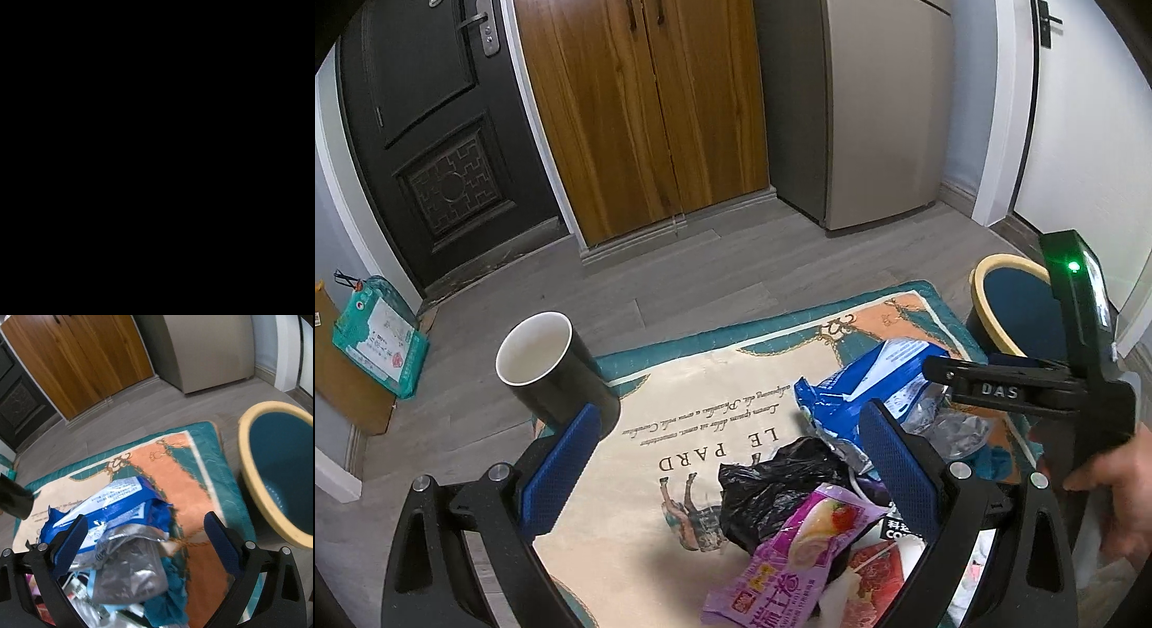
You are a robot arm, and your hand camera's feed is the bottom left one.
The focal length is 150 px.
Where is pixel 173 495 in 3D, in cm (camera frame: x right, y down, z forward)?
(2.2, 3.1, 19.1)

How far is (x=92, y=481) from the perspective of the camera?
24.4cm

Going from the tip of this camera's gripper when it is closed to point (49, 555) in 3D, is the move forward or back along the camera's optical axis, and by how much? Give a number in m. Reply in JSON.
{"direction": "back", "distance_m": 0.074}

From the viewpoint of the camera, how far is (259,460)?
0.957 ft

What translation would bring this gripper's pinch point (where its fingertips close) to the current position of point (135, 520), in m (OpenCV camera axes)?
(-0.012, 0.006, 0.001)

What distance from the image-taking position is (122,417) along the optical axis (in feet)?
2.39

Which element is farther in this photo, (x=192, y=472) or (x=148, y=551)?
(x=192, y=472)

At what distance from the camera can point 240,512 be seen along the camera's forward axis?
15.1cm

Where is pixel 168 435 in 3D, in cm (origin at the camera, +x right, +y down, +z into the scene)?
(2.0, -5.9, 23.9)

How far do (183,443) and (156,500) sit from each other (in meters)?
0.12

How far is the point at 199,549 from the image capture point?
14.7 cm

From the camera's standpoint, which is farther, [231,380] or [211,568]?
[231,380]

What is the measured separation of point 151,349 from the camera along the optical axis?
617 mm

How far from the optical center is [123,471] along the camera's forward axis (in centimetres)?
23.5

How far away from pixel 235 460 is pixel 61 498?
503 mm

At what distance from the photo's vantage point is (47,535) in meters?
0.13

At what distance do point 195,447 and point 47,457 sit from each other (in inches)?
37.18

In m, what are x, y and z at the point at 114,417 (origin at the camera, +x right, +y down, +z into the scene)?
(-0.223, -0.296, 0.748)

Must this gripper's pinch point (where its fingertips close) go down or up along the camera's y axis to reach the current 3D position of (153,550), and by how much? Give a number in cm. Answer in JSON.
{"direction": "down", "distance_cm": 3.7}

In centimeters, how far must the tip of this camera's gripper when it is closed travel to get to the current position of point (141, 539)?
2.9

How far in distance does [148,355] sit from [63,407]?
56.5 centimetres

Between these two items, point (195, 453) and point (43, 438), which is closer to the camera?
point (195, 453)

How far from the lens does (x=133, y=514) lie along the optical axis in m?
0.13

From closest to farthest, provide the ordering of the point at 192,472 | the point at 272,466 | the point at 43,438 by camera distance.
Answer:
1. the point at 192,472
2. the point at 272,466
3. the point at 43,438

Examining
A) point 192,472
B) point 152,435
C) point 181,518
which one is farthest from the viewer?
point 152,435

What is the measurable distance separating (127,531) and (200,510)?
0.302 feet

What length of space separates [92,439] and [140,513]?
0.69 metres
